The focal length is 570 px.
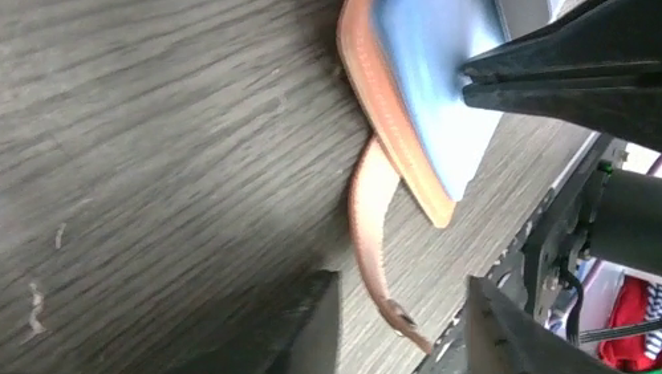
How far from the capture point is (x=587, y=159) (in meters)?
0.361

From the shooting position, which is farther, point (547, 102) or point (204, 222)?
point (547, 102)

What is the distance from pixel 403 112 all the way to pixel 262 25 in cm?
5.0

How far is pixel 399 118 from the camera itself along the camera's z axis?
150mm

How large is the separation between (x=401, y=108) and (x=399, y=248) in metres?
0.053

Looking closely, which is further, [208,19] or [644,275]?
[644,275]

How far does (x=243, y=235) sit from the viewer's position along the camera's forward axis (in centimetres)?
12.3

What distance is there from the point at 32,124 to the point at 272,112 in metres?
0.047

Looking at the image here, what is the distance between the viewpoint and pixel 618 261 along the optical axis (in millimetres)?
346

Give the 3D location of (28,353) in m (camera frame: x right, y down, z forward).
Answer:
(-0.045, 0.025, 0.092)

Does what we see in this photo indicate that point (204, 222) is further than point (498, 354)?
Yes

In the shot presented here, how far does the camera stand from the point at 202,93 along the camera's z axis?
0.348 ft

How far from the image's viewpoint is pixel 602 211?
0.342 metres

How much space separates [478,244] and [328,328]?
0.427 feet

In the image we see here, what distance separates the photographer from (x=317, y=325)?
0.111 m

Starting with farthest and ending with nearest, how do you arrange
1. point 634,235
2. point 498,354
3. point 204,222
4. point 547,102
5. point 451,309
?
point 634,235
point 451,309
point 547,102
point 204,222
point 498,354

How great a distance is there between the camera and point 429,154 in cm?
16.8

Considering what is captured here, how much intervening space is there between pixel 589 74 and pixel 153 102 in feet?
0.311

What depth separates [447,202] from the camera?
194 millimetres

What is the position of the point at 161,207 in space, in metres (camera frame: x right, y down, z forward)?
(-0.029, 0.004, 0.105)

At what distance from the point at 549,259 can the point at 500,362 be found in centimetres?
24.9

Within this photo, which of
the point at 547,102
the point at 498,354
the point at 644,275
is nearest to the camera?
the point at 498,354

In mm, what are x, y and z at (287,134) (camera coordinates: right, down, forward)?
(-9, -11, 126)
